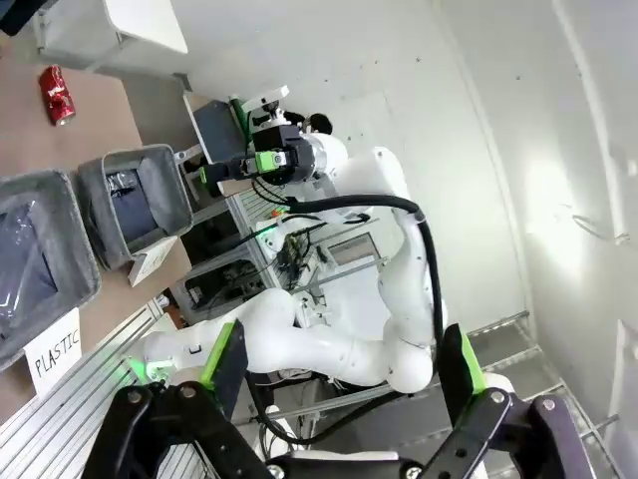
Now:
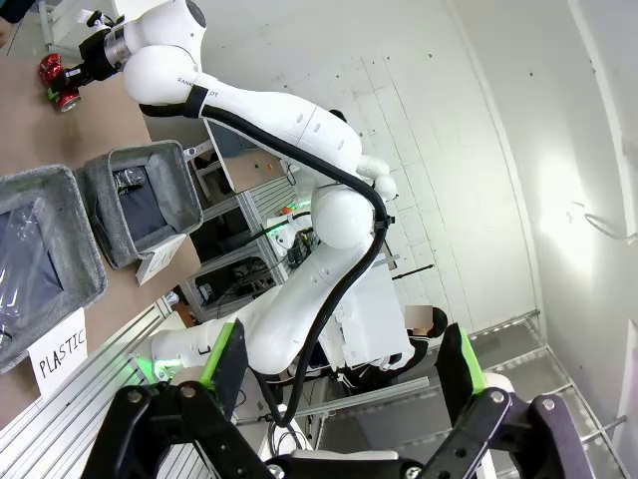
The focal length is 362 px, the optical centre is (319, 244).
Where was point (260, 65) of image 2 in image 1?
[249, 69]
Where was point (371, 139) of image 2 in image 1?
[359, 143]
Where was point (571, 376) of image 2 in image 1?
[562, 376]
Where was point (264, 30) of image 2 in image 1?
[253, 34]
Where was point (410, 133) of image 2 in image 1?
[398, 136]
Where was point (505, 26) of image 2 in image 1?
[493, 30]
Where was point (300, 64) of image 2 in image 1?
[289, 68]
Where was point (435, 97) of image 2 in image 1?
[423, 101]
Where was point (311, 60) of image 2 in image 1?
[300, 64]
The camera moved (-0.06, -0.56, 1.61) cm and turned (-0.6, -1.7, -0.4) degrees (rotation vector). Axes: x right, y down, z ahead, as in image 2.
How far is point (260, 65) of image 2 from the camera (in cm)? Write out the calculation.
Same point in image 1: (249, 69)
Lens distortion: too large to triangulate
Depth by eye ≈ 309.3 cm
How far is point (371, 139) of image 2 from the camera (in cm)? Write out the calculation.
Same point in image 1: (359, 143)
Lens distortion: small
Without the rotation = (359, 143) rotated by (0.6, 1.7, 0.4) degrees = (371, 139)
Disparity in x = 371 - 371 = 0 px, too small to triangulate
Depth by eye ≈ 319.0 cm
